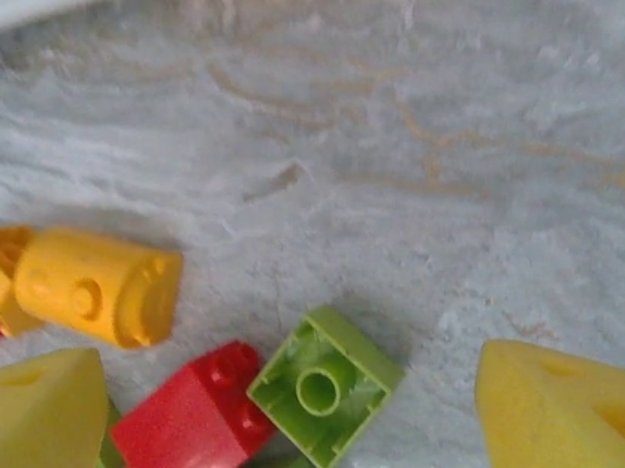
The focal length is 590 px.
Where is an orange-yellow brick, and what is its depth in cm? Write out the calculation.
Position in the image: (97, 286)
Edges: (16, 268), (176, 306)
Apparent size = sqrt((176 - 16)**2 + (306 - 268)**2) = 164 px
Actual size ~ 5.6 cm
Distance = focal length * actual size / apparent size = 590 * 5.6 / 164 = 20.1 cm
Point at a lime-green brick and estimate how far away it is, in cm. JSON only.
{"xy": [325, 385], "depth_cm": 17.1}
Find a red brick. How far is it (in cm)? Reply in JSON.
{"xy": [196, 420], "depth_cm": 16.9}
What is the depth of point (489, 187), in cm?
17.2
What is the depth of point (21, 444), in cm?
6.7
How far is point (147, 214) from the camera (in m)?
0.217
